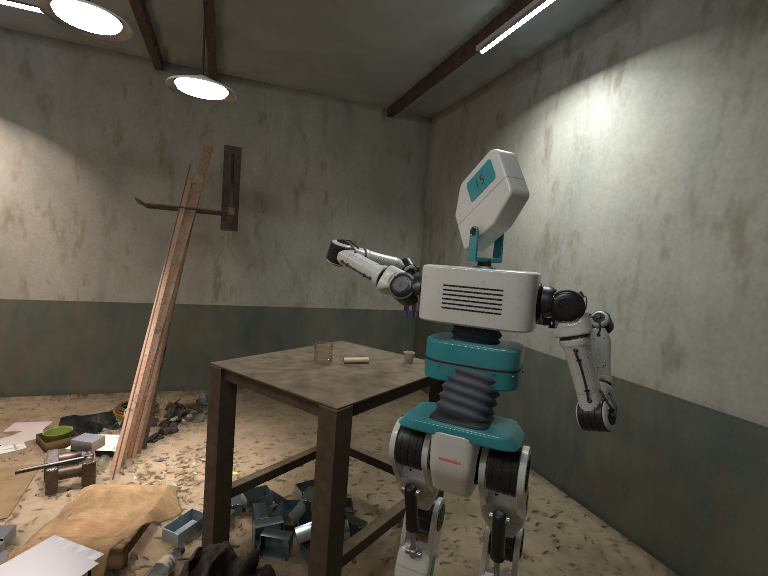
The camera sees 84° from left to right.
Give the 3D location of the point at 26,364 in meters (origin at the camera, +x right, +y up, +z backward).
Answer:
(-2.738, -0.586, -3.260)

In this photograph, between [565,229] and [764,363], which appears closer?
[764,363]

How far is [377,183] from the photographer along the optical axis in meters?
4.12

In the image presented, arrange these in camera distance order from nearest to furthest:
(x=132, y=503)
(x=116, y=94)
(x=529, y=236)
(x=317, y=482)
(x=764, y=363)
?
1. (x=317, y=482)
2. (x=764, y=363)
3. (x=132, y=503)
4. (x=529, y=236)
5. (x=116, y=94)

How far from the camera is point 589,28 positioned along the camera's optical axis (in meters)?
2.42

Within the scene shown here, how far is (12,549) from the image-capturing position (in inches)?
66.92

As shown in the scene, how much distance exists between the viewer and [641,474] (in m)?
2.01

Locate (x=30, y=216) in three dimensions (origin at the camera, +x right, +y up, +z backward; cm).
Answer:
(-264.9, 53.6, -318.9)

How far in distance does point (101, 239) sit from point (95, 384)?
116.8 cm

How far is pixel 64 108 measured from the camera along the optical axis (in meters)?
3.20

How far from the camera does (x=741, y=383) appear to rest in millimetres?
1645

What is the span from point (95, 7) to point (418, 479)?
7.347 ft

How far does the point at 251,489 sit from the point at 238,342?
6.311 ft

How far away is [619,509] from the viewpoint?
2106 millimetres

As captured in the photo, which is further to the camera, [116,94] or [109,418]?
[116,94]

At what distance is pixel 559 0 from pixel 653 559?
9.180 feet

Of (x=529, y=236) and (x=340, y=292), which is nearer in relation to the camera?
(x=529, y=236)

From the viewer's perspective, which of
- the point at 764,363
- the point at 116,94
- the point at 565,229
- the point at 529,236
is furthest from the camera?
the point at 116,94

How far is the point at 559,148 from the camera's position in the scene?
8.537 ft

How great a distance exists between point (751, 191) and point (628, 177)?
0.57 m

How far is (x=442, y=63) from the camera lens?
10.032 feet

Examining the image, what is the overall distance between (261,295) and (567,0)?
305.6 centimetres

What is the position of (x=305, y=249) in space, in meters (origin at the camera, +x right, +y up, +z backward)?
(-0.726, 0.356, -3.934)
